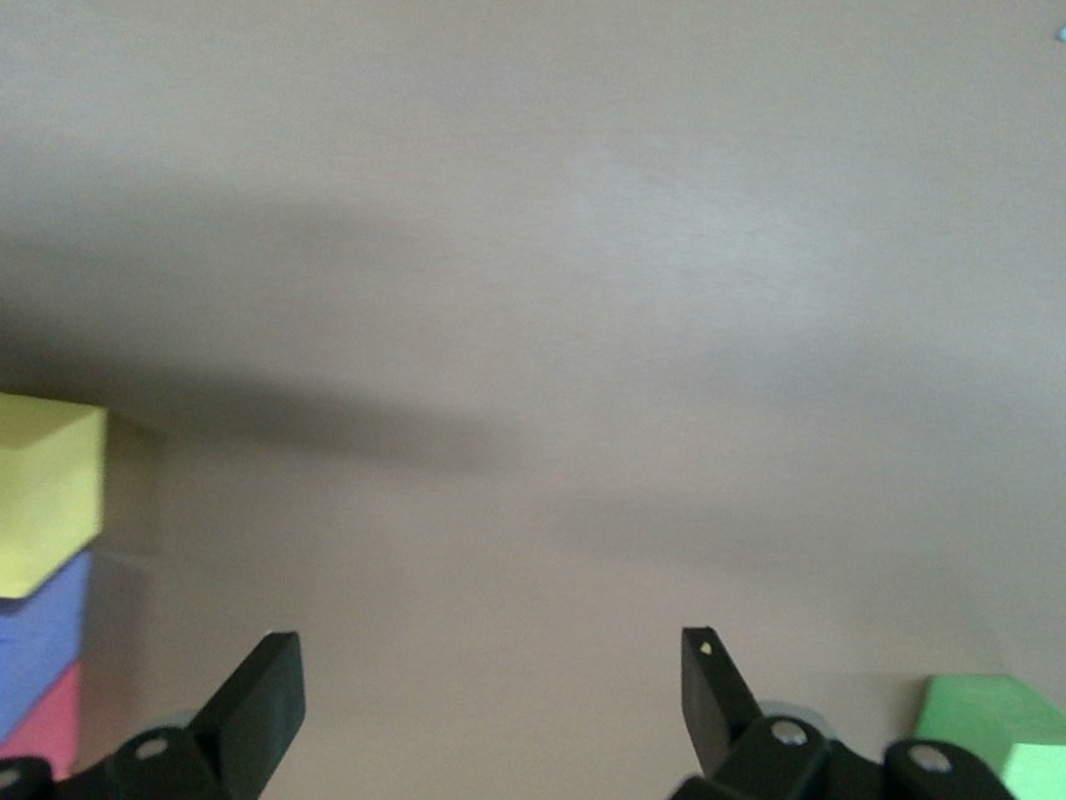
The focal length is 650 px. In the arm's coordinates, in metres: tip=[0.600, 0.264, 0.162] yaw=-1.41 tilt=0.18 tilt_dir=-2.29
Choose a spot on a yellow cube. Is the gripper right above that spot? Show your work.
Yellow cube: at (50, 440)
Where the gripper would land: (474, 440)
Offset right in the image: about -0.172 m
Offset up in the image: about 0.020 m
Image right, in the arm's axes = (cos(yaw), sin(yaw)) = (cos(-1.41), sin(-1.41)) = (0.160, -0.987)
Image up, in the arm's axes = (-sin(yaw), cos(yaw)) = (0.987, 0.160)
Move = offset right * image right + offset up * image up = -0.172 * (0.160, -0.987) + 0.020 * (0.987, 0.160) = (-0.008, 0.173) m
New position = tip + move = (0.600, 0.264) + (-0.008, 0.173) = (0.592, 0.437) m
Distance to move = sqrt((-0.008)^2 + 0.173^2) = 0.173 m
Lined up (within 0.02 m)? 0.173 >= 0.02, so no
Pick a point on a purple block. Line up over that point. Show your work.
Purple block: at (39, 624)
Where the gripper would land: (474, 440)
Offset right in the image: about -0.195 m
Offset up in the image: about -0.065 m
Image right, in the arm's axes = (cos(yaw), sin(yaw)) = (cos(-1.41), sin(-1.41)) = (0.160, -0.987)
Image up, in the arm's axes = (-sin(yaw), cos(yaw)) = (0.987, 0.160)
Move = offset right * image right + offset up * image up = -0.195 * (0.160, -0.987) + (-0.065) * (0.987, 0.160) = (-0.095, 0.182) m
New position = tip + move = (0.600, 0.264) + (-0.095, 0.182) = (0.505, 0.446) m
Distance to move = sqrt((-0.095)^2 + 0.182^2) = 0.205 m
Lined up to begin with (within 0.02 m)? 0.205 >= 0.02, so no
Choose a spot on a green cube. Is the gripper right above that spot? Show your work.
Green cube: at (993, 715)
Where the gripper would land: (474, 440)
Offset right in the image: about 0.294 m
Offset up in the image: about -0.172 m
Image right, in the arm's axes = (cos(yaw), sin(yaw)) = (cos(-1.41), sin(-1.41)) = (0.160, -0.987)
Image up, in the arm's axes = (-sin(yaw), cos(yaw)) = (0.987, 0.160)
Move = offset right * image right + offset up * image up = 0.294 * (0.160, -0.987) + (-0.172) * (0.987, 0.160) = (-0.123, -0.318) m
New position = tip + move = (0.600, 0.264) + (-0.123, -0.318) = (0.477, -0.054) m
Distance to move = sqrt((-0.123)^2 + (-0.318)^2) = 0.341 m
Lined up (within 0.02 m)? 0.341 >= 0.02, so no
